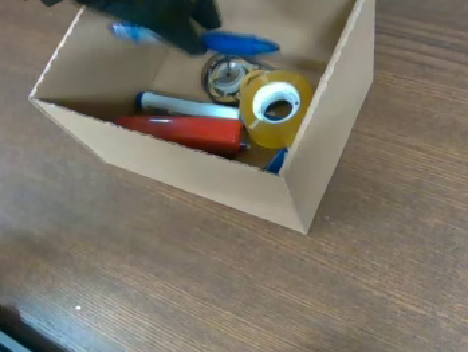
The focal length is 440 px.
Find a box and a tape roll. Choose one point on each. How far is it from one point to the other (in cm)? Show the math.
Box: at (314, 16), depth ≈ 29.4 cm
Tape roll: at (275, 90), depth ≈ 32.1 cm
Gap across the image ≈ 4.9 cm
Depth gap = 32.1 - 29.4 = 2.7 cm
Distance = √(gap across the image² + depth gap²) = √(4.9² + 2.7²) = 5.6 cm
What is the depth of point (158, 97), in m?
0.366
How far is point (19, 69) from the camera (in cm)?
45.8
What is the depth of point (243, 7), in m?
0.318
